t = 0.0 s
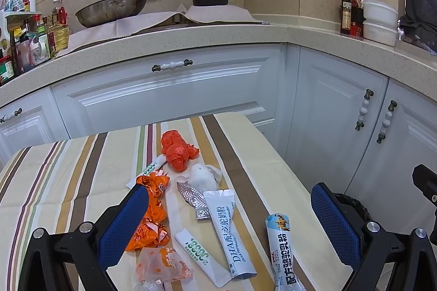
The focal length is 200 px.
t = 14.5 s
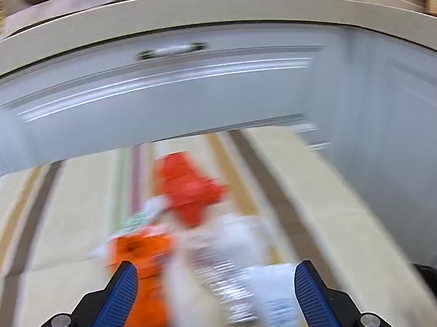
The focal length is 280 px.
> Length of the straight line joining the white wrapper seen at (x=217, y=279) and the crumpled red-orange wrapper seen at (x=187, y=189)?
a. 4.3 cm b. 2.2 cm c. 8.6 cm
c.
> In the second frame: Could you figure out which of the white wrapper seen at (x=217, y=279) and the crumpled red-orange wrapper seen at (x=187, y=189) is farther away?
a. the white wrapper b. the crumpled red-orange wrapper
b.
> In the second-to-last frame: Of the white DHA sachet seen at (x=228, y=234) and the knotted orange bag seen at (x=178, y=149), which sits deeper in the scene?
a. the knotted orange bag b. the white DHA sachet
a.
